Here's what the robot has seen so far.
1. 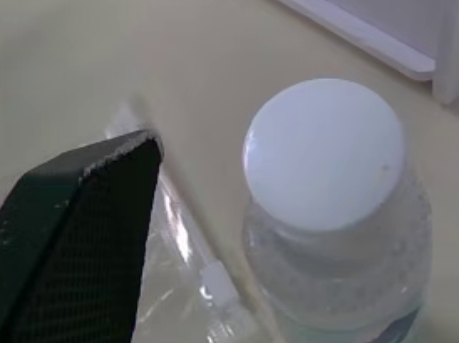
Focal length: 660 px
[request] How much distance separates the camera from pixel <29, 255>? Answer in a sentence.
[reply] Pixel <29, 255> is at a depth of 68 mm.
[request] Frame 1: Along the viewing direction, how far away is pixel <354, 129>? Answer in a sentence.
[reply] Pixel <354, 129> lies at roughly 86 mm from the camera.
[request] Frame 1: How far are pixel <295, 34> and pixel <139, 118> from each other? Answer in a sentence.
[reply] The distance from pixel <295, 34> to pixel <139, 118> is 61 mm.
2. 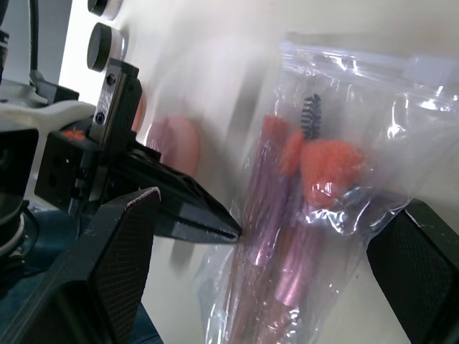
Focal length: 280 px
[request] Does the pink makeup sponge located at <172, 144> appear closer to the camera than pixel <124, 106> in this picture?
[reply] Nope
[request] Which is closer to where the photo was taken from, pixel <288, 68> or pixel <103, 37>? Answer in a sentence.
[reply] Weighing pixel <288, 68> against pixel <103, 37> for camera distance, the nearer is pixel <288, 68>.
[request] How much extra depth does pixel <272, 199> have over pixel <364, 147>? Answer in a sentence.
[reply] The front-to-back separation from pixel <364, 147> back to pixel <272, 199> is 30 mm.
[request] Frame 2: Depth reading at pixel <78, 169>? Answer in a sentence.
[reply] The range from the camera to pixel <78, 169> is 132 mm.
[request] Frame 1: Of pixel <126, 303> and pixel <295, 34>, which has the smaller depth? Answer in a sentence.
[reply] Pixel <126, 303> and pixel <295, 34> differ in depth, and the closer of them is pixel <126, 303>.
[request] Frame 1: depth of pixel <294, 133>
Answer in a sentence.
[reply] From where the picture was taken, pixel <294, 133> is about 88 mm away.
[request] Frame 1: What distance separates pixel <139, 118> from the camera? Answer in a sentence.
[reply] The camera depth at pixel <139, 118> is 227 mm.
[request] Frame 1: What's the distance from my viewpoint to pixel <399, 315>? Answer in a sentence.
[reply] The camera sees pixel <399, 315> at a depth of 114 mm.
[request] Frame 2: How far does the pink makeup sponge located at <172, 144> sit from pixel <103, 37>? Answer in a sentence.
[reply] distance from pixel <103, 37> to the pink makeup sponge located at <172, 144> is roughly 204 mm
